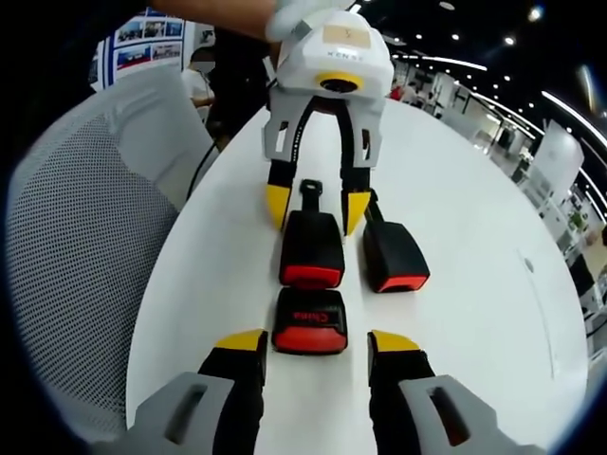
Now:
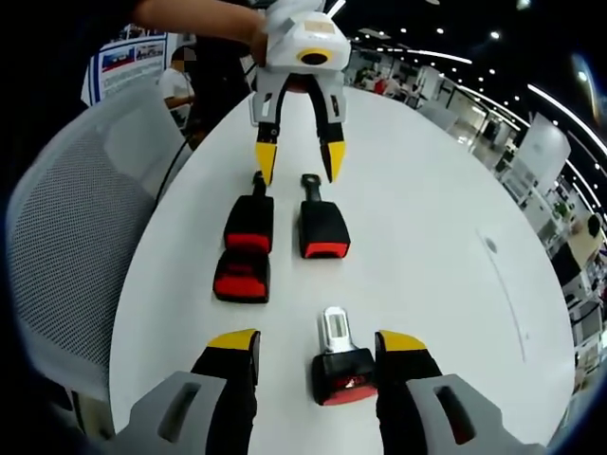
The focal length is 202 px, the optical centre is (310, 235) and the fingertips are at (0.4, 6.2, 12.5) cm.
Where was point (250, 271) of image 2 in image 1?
[323, 319]
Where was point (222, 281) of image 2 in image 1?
[286, 333]
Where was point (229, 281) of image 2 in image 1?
[295, 332]
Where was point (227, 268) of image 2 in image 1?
[291, 317]
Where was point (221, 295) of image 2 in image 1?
[285, 349]
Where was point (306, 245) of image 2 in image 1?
[384, 279]
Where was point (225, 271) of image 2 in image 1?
[289, 321]
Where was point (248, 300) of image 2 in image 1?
[319, 352]
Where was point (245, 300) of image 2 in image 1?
[315, 352]
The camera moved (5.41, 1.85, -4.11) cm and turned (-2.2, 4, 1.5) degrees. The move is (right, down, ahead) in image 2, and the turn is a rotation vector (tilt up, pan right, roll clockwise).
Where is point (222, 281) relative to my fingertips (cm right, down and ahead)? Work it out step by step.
In image 1: (286, 333)
Lens distortion: too large to triangulate
Depth ≈ 15.8 cm
Right of the camera ≈ -7.5 cm
Down from the camera ≈ 3.9 cm
Offset = (right, down, depth) - fingertips = (-7.5, 3.9, 15.8) - (0.4, 6.2, 12.5) = (-7.9, -2.3, 3.3) cm
Between the fingers? no
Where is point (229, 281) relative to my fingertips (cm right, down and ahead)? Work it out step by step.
In image 1: (295, 332)
Lens distortion: too large to triangulate
Depth ≈ 15.9 cm
Right of the camera ≈ -6.9 cm
Down from the camera ≈ 3.8 cm
Offset = (right, down, depth) - fingertips = (-6.9, 3.8, 15.9) - (0.4, 6.2, 12.5) = (-7.3, -2.4, 3.4) cm
Between the fingers? no
